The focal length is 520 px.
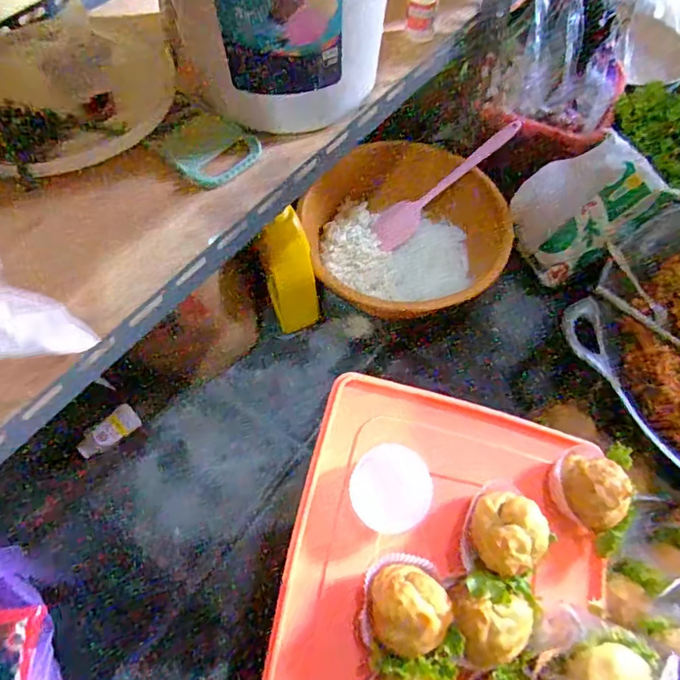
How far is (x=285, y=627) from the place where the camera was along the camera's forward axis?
410mm

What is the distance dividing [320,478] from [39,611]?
0.259 m

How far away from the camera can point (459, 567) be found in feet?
1.488

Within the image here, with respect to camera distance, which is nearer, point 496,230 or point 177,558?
point 177,558

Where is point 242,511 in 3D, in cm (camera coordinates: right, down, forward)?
(-11.8, 20.9, 63.6)

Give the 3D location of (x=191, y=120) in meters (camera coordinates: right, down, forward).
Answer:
(-0.153, -0.226, 0.537)

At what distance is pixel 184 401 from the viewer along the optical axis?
65.1 cm

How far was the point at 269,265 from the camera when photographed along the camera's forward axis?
632mm

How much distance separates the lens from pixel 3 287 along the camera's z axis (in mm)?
365

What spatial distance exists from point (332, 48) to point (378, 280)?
0.333 m

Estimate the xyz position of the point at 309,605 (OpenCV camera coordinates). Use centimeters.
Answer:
(-2.5, 21.4, 42.1)

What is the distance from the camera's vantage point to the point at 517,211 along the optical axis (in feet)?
2.409

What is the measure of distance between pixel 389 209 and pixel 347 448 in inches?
17.00

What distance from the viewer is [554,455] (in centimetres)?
50.5

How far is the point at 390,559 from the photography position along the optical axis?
43.7cm

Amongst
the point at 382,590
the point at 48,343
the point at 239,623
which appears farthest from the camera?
the point at 239,623

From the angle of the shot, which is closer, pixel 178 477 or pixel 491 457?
pixel 491 457

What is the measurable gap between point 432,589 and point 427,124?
58.4cm

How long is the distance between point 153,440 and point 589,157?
641 millimetres

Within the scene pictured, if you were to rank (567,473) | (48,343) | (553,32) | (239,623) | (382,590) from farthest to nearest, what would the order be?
(553,32), (239,623), (567,473), (382,590), (48,343)

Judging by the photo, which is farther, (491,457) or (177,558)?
(177,558)

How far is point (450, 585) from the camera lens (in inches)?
17.95

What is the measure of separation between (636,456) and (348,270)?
420 mm
